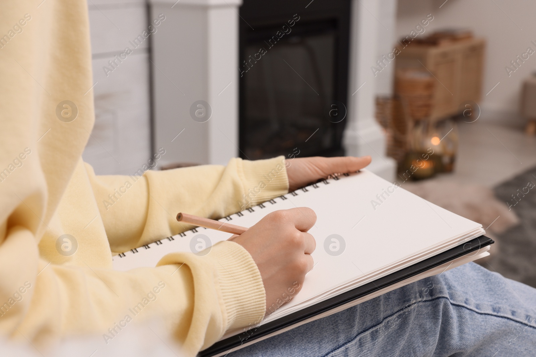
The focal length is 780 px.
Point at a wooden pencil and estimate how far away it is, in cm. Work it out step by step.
Pixel: (210, 224)
Edges: (177, 216), (245, 231)
Span in the image = sqrt((245 - 177)^2 + (231 - 216)^2) = 70 px
Real span: about 6.3 cm
Depth = focal length * real span / span in the image = 780 * 6.3 / 70 = 70.2 cm
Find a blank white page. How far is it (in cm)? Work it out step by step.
Pixel: (346, 220)
Edges: (116, 258), (477, 223)
Span in the image = sqrt((477 - 116)^2 + (258 - 223)^2) = 363 px
Real span: about 34.3 cm
Depth = focal length * real span / span in the image = 780 * 34.3 / 363 = 73.7 cm
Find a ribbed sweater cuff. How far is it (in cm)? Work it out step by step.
Pixel: (238, 284)
Edges: (226, 241), (250, 323)
Span in the image = sqrt((250 - 226)^2 + (323 - 241)^2) = 85 px
Real span: about 7.0 cm
Depth = focal length * real span / span in the image = 780 * 7.0 / 85 = 64.2 cm
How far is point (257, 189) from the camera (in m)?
0.843
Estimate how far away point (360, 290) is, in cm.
66.4
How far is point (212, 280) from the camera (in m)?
0.626
